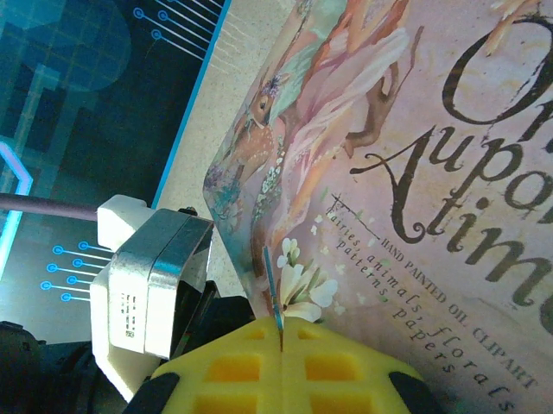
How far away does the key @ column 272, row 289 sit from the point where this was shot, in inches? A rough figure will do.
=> approx. 5 in
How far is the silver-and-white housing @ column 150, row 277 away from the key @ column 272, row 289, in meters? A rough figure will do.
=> approx. 0.04 m
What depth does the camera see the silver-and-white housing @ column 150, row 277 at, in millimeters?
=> approx. 106 mm
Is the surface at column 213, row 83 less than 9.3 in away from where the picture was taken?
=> no
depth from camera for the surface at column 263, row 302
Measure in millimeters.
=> approx. 131 mm
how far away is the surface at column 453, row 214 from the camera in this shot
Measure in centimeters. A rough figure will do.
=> approx. 8 cm
